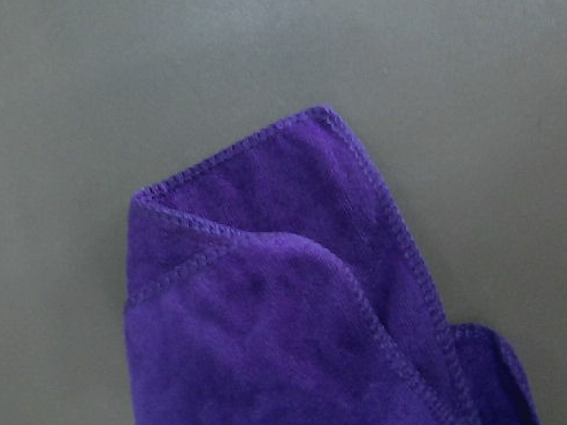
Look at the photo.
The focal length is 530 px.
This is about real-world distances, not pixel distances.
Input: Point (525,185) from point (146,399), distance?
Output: 6.9 inches.
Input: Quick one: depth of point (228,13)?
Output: 9.4 inches.
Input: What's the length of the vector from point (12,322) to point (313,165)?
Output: 5.8 inches.
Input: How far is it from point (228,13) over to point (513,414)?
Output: 8.0 inches.
